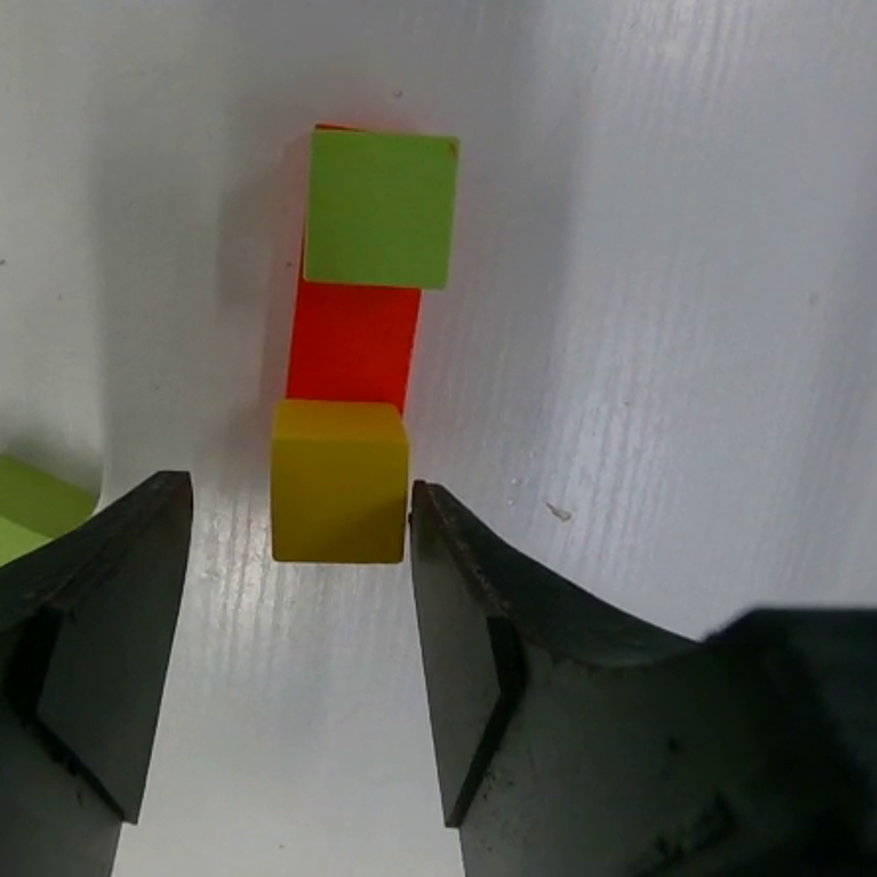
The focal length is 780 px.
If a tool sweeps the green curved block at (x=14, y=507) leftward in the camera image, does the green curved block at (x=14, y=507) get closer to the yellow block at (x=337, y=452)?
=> no
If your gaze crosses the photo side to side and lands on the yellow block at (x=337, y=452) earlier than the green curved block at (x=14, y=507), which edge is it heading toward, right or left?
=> left
